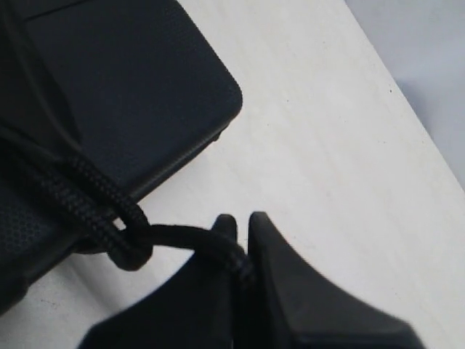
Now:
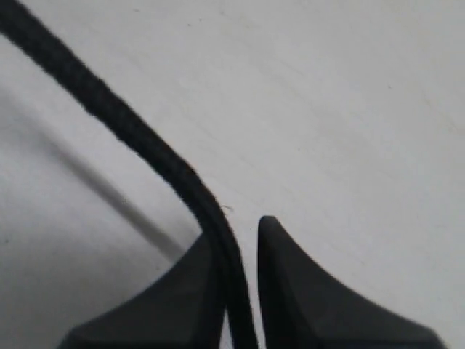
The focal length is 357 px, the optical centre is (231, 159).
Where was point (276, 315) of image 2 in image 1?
on the gripper
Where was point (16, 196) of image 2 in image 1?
out of view
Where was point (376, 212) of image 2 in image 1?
out of view
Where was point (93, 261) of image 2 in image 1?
out of view
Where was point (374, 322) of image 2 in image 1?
on the gripper
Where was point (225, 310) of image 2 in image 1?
on the gripper
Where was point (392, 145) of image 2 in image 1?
out of view
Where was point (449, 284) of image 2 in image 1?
out of view
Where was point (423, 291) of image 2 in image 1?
out of view
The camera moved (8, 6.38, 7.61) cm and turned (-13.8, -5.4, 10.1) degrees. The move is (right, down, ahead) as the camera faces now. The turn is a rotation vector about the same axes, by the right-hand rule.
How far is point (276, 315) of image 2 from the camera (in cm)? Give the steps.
Same point in image 1: it moves with the camera, so can't triangulate
Depth by eye ≈ 9.0 cm
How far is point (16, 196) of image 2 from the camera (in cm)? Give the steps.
Same point in image 1: out of view, so can't triangulate
Depth by eye ≈ 12.7 cm
